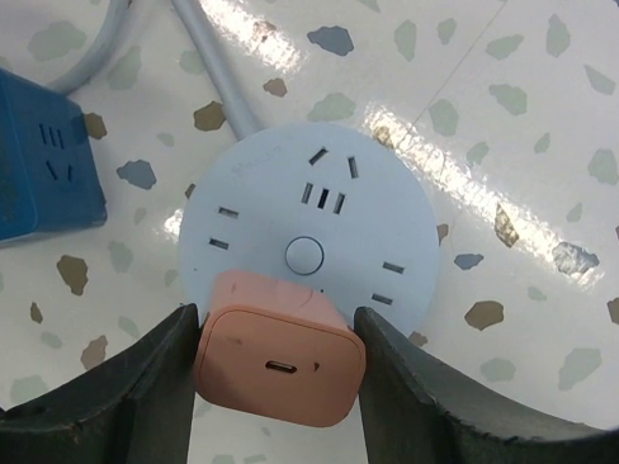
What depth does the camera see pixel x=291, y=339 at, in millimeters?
Maybe 123 mm.
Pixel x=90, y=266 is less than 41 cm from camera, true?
Yes
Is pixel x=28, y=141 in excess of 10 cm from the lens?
Yes
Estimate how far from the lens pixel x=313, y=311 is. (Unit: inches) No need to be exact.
It's about 5 in away.
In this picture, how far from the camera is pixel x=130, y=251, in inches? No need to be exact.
Its depth is about 9 in.
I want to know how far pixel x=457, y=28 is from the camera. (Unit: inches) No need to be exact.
The depth is 8 in.
